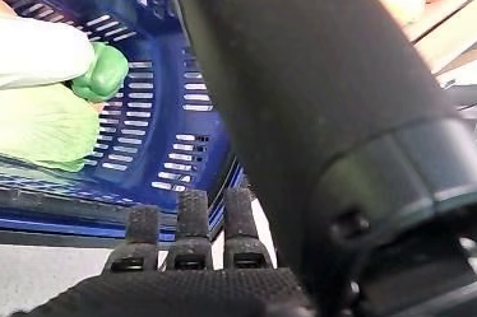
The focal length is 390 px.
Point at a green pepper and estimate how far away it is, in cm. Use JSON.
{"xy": [100, 70], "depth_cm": 52.4}
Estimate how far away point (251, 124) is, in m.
0.07
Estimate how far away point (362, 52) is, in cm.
6.3
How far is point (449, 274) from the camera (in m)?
0.06
